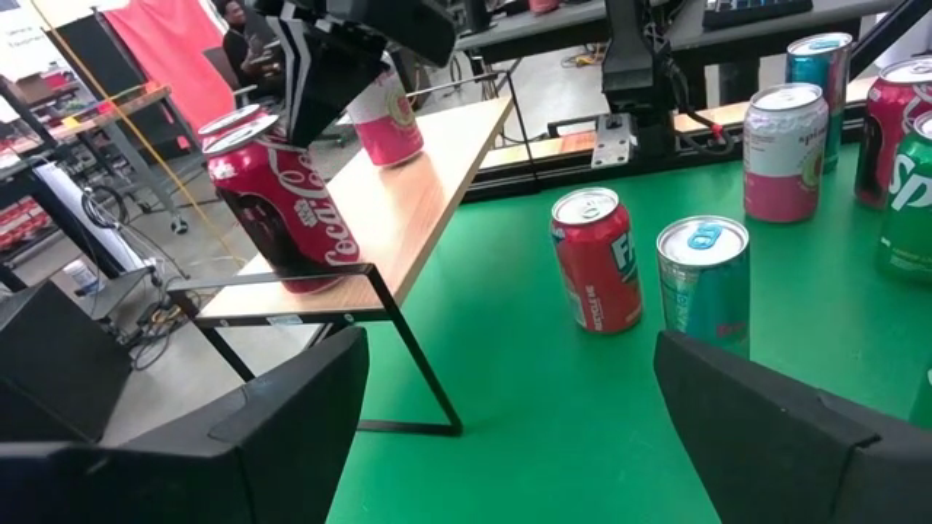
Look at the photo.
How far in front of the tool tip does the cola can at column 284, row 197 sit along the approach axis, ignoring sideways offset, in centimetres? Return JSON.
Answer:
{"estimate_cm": 20.6}
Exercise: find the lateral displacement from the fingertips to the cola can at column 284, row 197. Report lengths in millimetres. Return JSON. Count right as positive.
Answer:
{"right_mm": -131}
